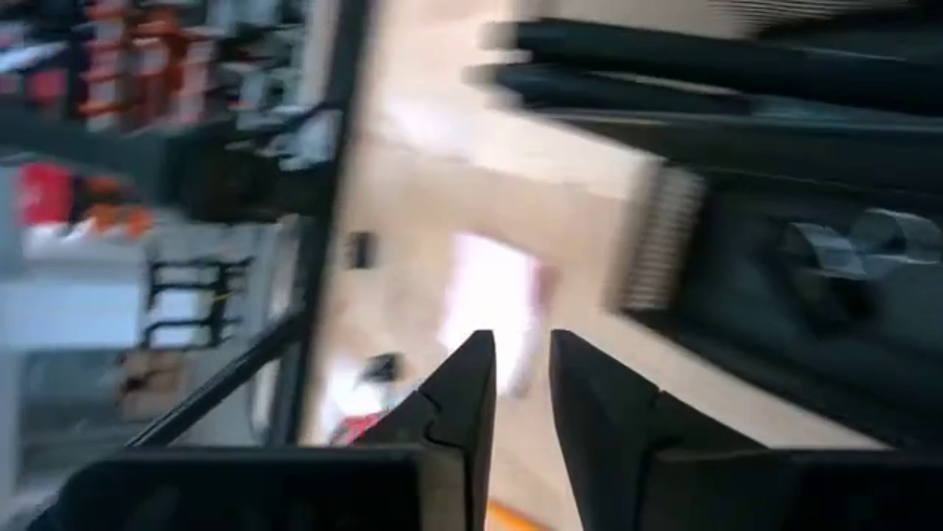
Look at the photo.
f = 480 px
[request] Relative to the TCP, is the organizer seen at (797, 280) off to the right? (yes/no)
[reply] Yes
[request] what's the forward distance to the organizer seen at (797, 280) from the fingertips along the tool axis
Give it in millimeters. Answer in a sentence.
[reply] Measured along the approach axis, the fingertips are short of the organizer seen at (797, 280) by 43mm.
